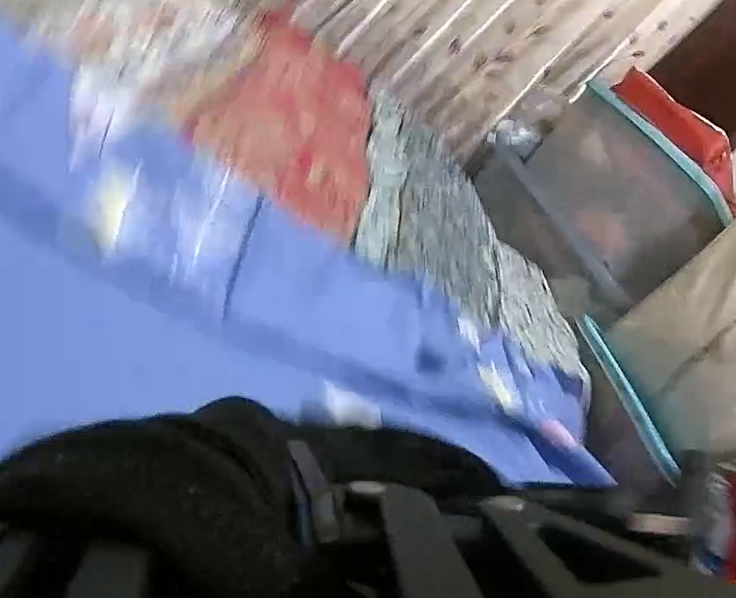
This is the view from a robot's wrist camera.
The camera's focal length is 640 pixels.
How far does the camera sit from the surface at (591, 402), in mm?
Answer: 1005 mm or so.
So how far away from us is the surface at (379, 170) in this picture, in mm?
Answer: Its depth is about 865 mm.
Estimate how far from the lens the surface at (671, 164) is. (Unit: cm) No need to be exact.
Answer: About 117 cm from the camera.
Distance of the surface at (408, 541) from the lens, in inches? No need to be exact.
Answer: Looks like 3 in.
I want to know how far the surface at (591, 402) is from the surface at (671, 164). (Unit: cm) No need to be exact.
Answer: 53 cm
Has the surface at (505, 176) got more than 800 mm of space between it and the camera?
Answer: yes
